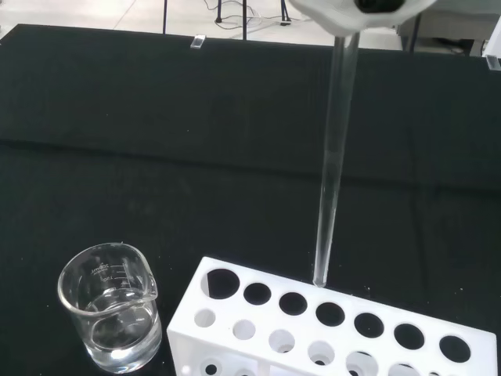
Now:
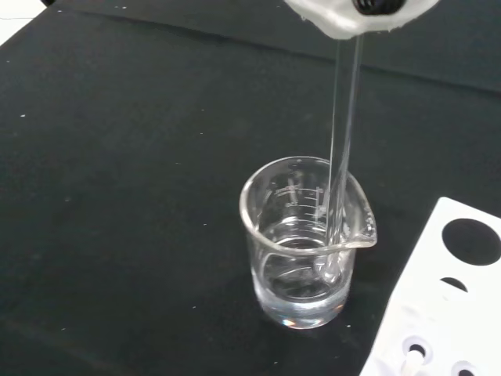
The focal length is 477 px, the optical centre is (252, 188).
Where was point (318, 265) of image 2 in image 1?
[119, 320]
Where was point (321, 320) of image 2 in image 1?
[139, 363]
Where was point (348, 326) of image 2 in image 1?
[163, 362]
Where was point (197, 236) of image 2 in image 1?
[40, 318]
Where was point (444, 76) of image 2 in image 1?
[234, 161]
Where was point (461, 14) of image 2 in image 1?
[246, 112]
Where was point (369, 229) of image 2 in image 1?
[153, 286]
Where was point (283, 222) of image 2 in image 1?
[105, 293]
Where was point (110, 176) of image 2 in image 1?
out of view
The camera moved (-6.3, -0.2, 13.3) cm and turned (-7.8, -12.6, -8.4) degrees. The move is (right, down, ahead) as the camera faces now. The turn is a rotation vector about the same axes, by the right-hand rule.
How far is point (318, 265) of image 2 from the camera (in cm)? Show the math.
In image 1: (119, 320)
Lens distortion: small
With the camera's turn undone = (119, 320) rotated by (7.8, 12.6, 8.4) degrees = (217, 237)
Shift in x = 217 - 318 = -101 px
Pixels from centre = 217 - 252 = -35 px
Depth = (focal length × move right - pixels from centre × move ahead) / shift = (477 × (-6.3) - (-35) × 13.3) / (-101) = (-3005.1 - (-465.5)) / (-101) = -2539.6 / (-101) = 25.1 cm
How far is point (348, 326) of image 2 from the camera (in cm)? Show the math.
In image 1: (163, 362)
Lens distortion: small
With the camera's turn undone = (163, 362) rotated by (7.8, 12.6, 8.4) degrees = (252, 282)
Shift in x = 252 - 348 = -96 px
Pixels from centre = 252 - 252 = 0 px
Depth = (focal length × move right - pixels from centre × move ahead) / shift = (477 × (-6.3) - 0 × 13.3) / (-96) = (-3005.1 - 0) / (-96) = -3005.1 / (-96) = 31.3 cm
